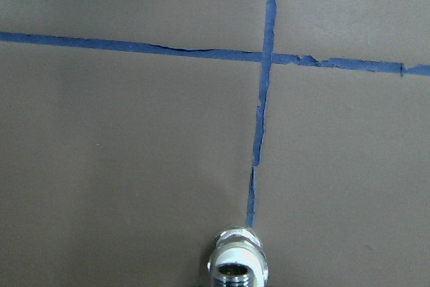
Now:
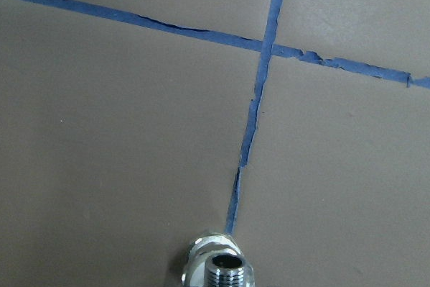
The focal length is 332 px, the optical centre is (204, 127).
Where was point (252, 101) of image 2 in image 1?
[258, 107]
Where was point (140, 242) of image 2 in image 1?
[175, 239]
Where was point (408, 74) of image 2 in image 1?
[401, 64]
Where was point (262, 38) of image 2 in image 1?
[261, 49]
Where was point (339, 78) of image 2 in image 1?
[336, 77]
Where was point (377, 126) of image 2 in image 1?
[376, 116]
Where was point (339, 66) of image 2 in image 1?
[334, 65]
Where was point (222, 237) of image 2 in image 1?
[243, 229]
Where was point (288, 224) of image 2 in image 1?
[301, 213]
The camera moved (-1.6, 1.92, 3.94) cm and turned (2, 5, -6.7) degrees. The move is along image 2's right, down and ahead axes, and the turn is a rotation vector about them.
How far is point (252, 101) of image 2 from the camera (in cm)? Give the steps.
Same point in image 1: (258, 107)
Lens distortion: small
Without the rotation = (258, 107) rotated by (-2, -5, 6.7) degrees = (230, 123)
Disparity in x = 230 - 252 = -22 px
Pixels from centre = 230 - 204 = 26 px
Depth = (focal length · move right - pixels from centre · move ahead) / disparity = (332 · (-1.6) - 26 · 3.94) / (-22) = (-531.2 - 102.44) / (-22) = -633.64 / (-22) = 28.8 cm
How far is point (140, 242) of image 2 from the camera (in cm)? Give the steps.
Same point in image 1: (175, 239)
Lens distortion: small
Without the rotation = (175, 239) rotated by (-2, -5, 6.7) degrees = (131, 248)
Disparity in x = 131 - 140 = -9 px, too small to triangulate
Depth by eye ≈ 26.9 cm
